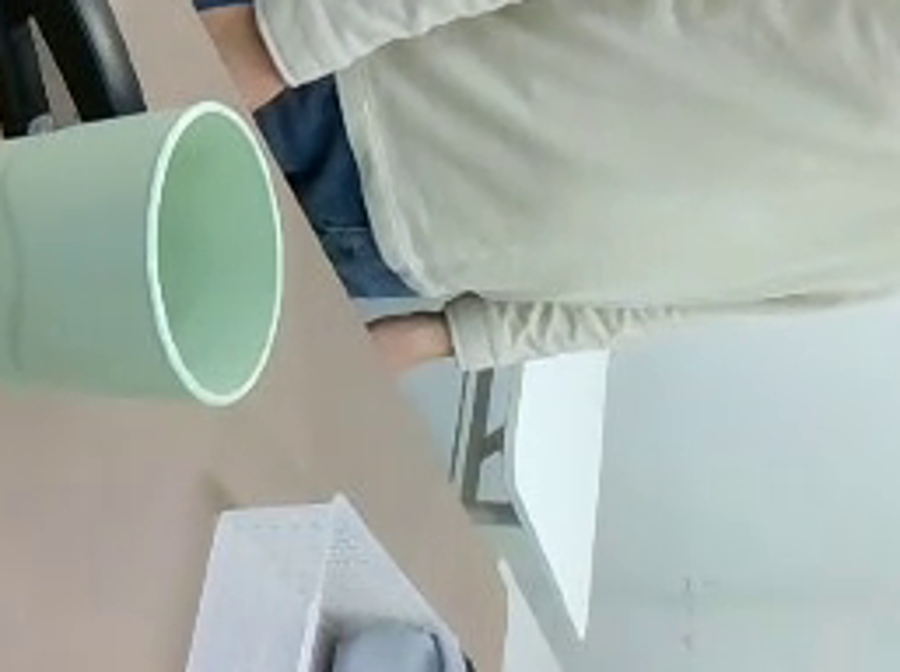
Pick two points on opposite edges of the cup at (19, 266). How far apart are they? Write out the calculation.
Actual size ≈ 7.3 cm
Opposite edges: (19, 138), (19, 386)
Size in the image = 386 − 138 = 248 px
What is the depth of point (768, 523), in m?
3.943
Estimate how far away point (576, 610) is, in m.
1.873
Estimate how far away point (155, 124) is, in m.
0.333
